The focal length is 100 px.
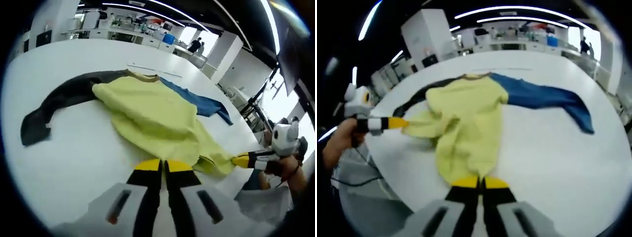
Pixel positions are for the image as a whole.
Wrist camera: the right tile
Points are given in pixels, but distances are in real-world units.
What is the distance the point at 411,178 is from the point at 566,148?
12.44 inches

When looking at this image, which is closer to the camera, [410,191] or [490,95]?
[410,191]

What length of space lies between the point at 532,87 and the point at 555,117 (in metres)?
0.130

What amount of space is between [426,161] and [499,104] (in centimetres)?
20.8

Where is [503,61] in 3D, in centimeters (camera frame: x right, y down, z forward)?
(14.6, -39.3, 50.0)

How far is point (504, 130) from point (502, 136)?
0.047 ft

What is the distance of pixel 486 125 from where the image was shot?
0.638ft

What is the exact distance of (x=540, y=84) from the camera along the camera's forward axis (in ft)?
0.907

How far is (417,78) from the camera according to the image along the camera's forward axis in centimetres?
81.0

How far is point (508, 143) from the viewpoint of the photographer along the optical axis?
17.7cm

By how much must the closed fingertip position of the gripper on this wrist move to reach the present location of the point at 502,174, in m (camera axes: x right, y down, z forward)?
(0.025, 0.016, 0.017)

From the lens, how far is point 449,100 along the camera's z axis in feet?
0.929

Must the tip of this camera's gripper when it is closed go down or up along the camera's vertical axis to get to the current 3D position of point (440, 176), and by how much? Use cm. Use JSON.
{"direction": "down", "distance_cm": 2.9}

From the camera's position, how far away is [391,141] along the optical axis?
0.268m

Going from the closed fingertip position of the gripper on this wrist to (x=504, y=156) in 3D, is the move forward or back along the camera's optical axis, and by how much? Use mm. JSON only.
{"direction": "forward", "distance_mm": 36}

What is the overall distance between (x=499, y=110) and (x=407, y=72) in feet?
20.544

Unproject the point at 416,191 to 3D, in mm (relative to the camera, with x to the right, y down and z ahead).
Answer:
(-122, 123, 147)

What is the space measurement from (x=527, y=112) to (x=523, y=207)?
203 mm

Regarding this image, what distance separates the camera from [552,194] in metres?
0.101

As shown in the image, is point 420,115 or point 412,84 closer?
point 420,115

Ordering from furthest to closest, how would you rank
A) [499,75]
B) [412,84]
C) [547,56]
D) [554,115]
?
[412,84]
[547,56]
[499,75]
[554,115]

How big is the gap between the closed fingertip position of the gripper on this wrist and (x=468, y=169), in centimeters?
3.0

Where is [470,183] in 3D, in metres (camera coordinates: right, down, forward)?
(-0.009, 0.055, 0.093)

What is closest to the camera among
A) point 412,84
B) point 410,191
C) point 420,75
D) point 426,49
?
point 410,191

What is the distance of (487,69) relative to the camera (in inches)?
17.45

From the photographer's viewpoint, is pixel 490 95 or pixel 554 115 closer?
pixel 554 115

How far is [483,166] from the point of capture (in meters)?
0.134
